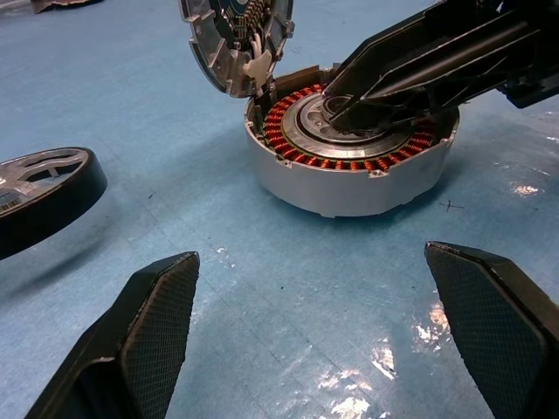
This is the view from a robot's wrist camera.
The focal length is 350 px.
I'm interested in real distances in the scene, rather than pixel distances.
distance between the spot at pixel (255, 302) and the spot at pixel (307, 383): 4 centimetres
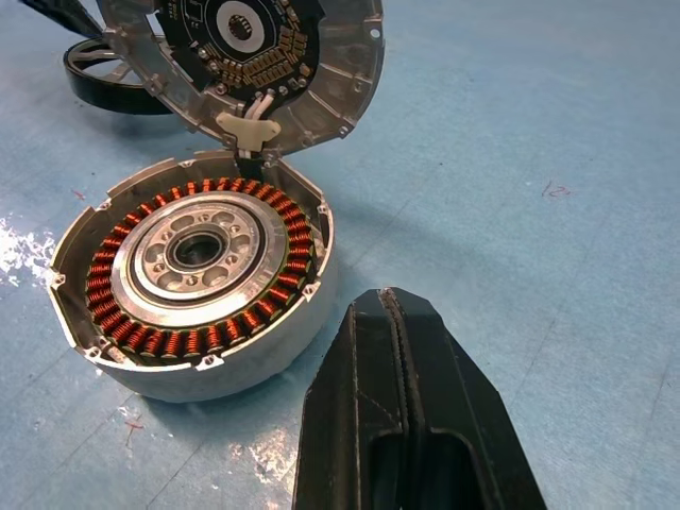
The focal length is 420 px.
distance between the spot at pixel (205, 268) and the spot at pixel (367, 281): 7 centimetres
